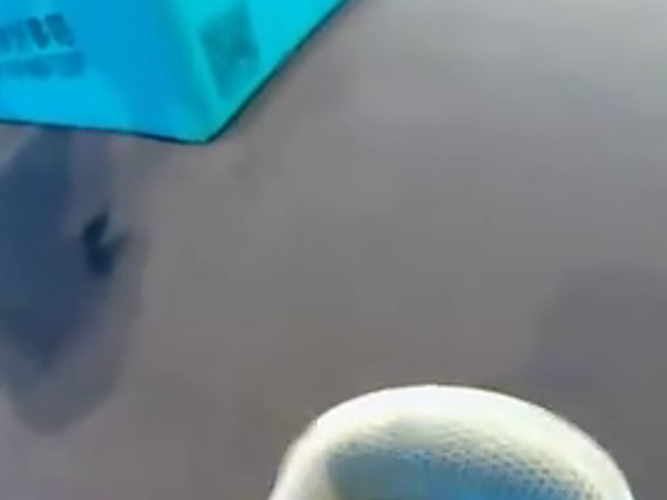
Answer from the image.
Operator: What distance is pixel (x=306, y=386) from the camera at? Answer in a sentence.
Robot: In camera coordinates, pixel (x=306, y=386) has a depth of 18.7 cm.
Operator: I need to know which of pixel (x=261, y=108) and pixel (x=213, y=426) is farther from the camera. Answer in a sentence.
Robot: Measured from the camera, the farther of pixel (x=261, y=108) and pixel (x=213, y=426) is pixel (x=261, y=108).
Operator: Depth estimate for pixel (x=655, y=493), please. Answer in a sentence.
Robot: Measured from the camera, pixel (x=655, y=493) is 13.6 cm away.
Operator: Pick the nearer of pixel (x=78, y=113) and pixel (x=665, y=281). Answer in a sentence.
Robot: Depth-wise, of pixel (x=78, y=113) and pixel (x=665, y=281), the nearer is pixel (x=665, y=281).
